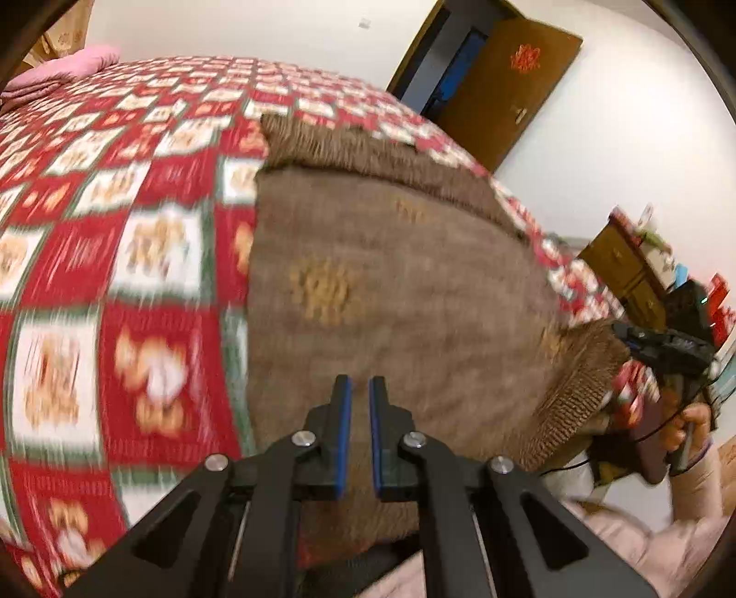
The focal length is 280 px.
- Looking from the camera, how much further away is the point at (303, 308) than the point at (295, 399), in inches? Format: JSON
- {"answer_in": 1.2}
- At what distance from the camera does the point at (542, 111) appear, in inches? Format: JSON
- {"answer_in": 64.7}
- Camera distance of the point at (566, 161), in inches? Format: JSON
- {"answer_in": 62.4}
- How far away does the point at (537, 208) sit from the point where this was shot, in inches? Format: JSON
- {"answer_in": 74.6}
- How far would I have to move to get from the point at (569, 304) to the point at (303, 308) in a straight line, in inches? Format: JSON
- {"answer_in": 15.3}
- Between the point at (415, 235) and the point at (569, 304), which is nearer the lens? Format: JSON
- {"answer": "point at (415, 235)"}
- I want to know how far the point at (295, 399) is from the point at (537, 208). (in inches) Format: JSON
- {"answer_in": 94.0}
